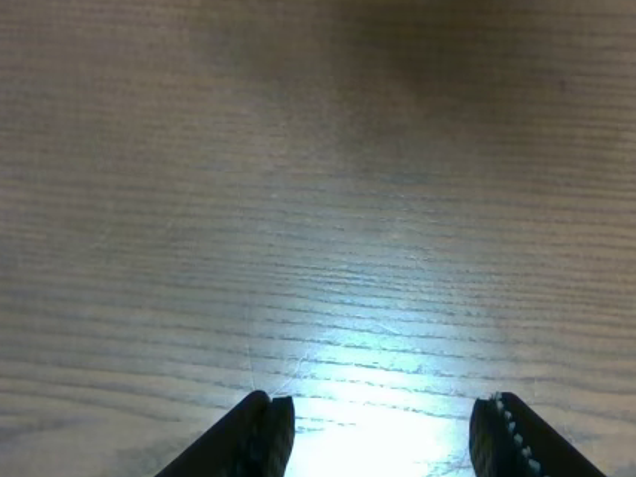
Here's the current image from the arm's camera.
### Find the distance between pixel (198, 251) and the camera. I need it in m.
0.198

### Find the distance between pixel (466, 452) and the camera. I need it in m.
0.200

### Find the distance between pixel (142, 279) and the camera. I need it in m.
0.202

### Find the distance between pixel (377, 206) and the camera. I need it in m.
0.187

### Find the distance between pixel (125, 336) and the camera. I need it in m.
0.207

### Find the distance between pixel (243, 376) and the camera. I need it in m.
0.205

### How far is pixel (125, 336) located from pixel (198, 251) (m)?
0.048

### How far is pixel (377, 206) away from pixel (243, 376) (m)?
0.090

